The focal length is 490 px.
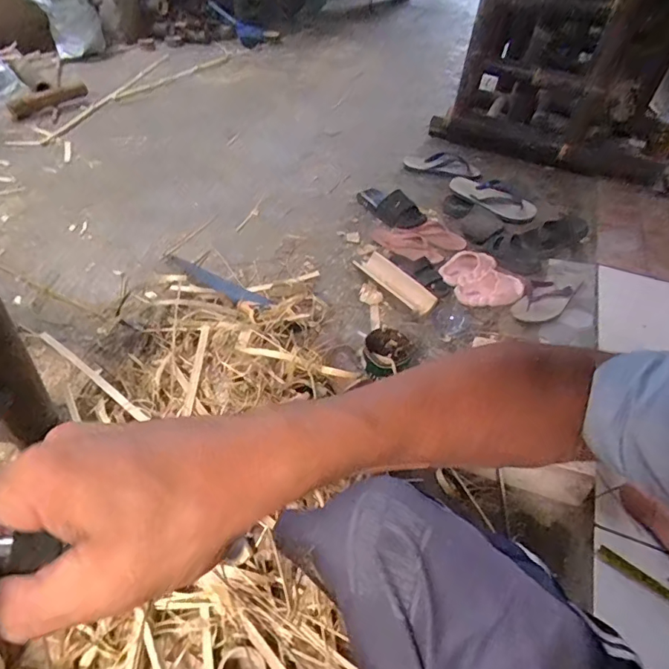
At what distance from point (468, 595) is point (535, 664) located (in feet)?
0.227

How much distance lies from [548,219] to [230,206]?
3.131 feet

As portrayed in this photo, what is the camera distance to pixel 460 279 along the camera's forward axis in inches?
48.35

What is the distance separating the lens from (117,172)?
1.495m

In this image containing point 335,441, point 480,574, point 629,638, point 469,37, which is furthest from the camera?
point 469,37

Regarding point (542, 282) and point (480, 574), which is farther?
point (542, 282)

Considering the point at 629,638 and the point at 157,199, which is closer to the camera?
the point at 629,638

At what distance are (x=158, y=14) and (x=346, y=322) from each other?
1918mm

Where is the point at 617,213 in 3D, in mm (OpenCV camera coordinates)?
(828, -354, 1424)

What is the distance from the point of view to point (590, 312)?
3.720 feet

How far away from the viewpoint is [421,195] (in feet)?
5.120

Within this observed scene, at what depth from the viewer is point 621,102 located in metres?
1.681

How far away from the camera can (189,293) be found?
1153 mm

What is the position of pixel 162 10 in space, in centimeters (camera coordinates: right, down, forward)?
(-76.2, -143.7, 215.4)

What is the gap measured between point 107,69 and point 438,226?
60.91 inches

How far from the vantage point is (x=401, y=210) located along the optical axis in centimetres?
141.5

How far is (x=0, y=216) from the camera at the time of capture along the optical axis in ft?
4.272

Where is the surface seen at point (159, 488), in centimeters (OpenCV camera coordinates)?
(-6.6, 5.8, 18.4)

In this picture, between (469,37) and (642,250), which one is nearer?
(642,250)

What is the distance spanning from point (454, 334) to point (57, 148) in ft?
4.550

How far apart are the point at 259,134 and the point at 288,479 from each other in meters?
1.573

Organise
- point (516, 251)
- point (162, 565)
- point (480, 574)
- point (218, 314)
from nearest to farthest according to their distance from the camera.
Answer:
1. point (162, 565)
2. point (480, 574)
3. point (218, 314)
4. point (516, 251)

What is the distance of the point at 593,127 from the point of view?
1778 millimetres
